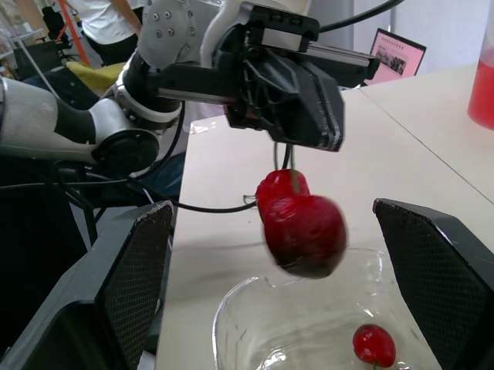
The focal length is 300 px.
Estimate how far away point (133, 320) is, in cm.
6.7
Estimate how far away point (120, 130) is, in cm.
29.4
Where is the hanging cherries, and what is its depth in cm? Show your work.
Location: (302, 230)
Edges: (264, 232), (342, 214)
Size in the image = sqrt((342 - 264)^2 + (232 - 214)^2) = 80 px
True size: about 2.6 cm
Depth = focal length * true size / size in the image = 300 * 2.6 / 80 = 9.8 cm
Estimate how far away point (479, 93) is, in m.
0.473
